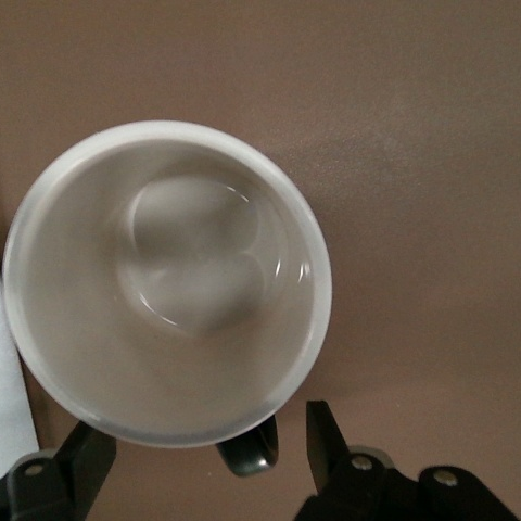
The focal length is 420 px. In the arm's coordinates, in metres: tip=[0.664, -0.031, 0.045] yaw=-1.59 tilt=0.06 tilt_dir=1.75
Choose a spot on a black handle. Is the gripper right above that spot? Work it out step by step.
Black handle: at (252, 450)
Where the gripper would land: (222, 366)
Offset right in the image: about 0.017 m
Offset up in the image: about -0.011 m
Image right, in the arm's axes = (cos(yaw), sin(yaw)) = (cos(-1.59), sin(-1.59)) = (-0.019, -1.000)
Image up, in the arm's axes = (-sin(yaw), cos(yaw)) = (1.000, -0.019)
Move = offset right * image right + offset up * image up = 0.017 * (-0.019, -1.000) + (-0.011) * (1.000, -0.019) = (-0.011, -0.017) m
Target = tip + move = (0.664, -0.031) + (-0.011, -0.017) = (0.653, -0.048) m
Length of the move = sqrt((-0.011)^2 + (-0.017)^2) = 0.02025 m
Lined up (within 0.02 m)? 0.02025 >= 0.02, so no
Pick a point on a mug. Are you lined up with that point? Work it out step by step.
Mug: at (166, 282)
Where the gripper would land: (222, 366)
Offset right in the image: about -0.027 m
Offset up in the image: about 0.043 m
Image right, in the arm's axes = (cos(yaw), sin(yaw)) = (cos(-1.59), sin(-1.59)) = (-0.019, -1.000)
Image up, in the arm's axes = (-sin(yaw), cos(yaw)) = (1.000, -0.019)
Move = offset right * image right + offset up * image up = -0.027 * (-0.019, -1.000) + 0.043 * (1.000, -0.019) = (0.044, 0.026) m
Target = tip + move = (0.664, -0.031) + (0.044, 0.026) = (0.708, -0.005) m
Length of the move = sqrt(0.044^2 + 0.026^2) = 0.051 m
Lined up (within 0.02 m)? 0.051 >= 0.02, so no
